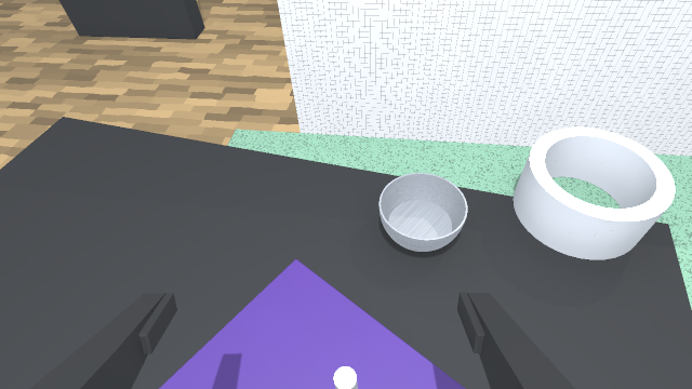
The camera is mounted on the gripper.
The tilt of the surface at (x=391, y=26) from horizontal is 90°.
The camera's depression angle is 49°.
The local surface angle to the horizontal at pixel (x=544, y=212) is 90°.
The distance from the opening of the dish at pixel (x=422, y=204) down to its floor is 1.0 inches.
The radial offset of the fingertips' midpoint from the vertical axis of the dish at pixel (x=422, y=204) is 6.1 inches.
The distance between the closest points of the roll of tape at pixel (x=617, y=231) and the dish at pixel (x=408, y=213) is 1.9 inches.
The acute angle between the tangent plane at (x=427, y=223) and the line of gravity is 90°.
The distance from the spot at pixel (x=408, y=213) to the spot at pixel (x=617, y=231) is 5.9 inches.
